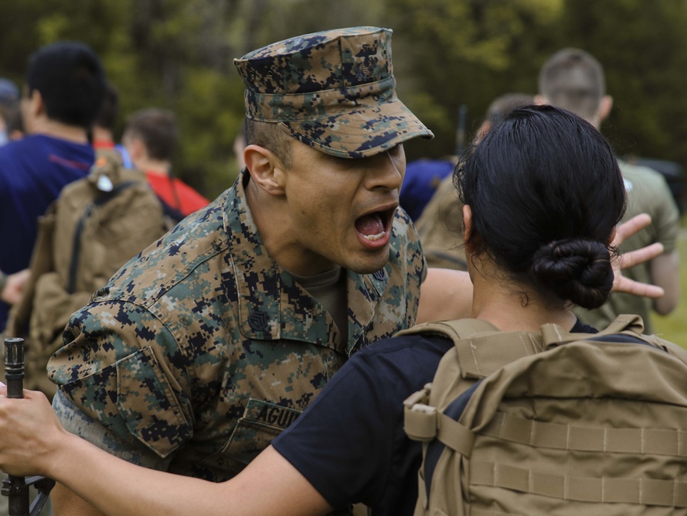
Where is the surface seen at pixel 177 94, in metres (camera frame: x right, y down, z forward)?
(-3.91, -3.83, 21.78)

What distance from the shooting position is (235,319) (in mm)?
2390

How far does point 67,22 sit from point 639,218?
1808cm

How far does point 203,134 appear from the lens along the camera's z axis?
68.6 feet

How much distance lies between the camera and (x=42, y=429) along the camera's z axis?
2.09 metres

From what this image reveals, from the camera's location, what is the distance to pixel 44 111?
4.96 m

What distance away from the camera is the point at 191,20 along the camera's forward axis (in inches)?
828

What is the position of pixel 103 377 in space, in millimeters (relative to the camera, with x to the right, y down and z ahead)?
(-576, 288, 2228)

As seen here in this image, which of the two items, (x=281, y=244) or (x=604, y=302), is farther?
(x=281, y=244)

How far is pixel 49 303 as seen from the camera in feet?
13.7

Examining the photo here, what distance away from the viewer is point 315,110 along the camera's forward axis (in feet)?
7.75

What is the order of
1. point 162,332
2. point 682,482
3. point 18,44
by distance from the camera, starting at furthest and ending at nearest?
point 18,44
point 162,332
point 682,482

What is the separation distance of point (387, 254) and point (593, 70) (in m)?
3.37

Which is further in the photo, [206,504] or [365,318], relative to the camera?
[365,318]

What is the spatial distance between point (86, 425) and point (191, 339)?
13.1 inches

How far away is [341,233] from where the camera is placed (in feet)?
7.84

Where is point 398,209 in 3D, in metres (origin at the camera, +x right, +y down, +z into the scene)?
(0.17, -0.15, 2.88)

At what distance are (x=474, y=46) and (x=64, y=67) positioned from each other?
28034mm

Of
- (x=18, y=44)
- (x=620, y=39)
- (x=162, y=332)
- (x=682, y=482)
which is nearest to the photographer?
(x=682, y=482)

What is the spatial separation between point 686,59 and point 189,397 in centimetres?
3293

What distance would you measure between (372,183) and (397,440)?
0.74 meters

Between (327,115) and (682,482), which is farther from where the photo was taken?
(327,115)

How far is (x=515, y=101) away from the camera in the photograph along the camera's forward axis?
15.8 feet
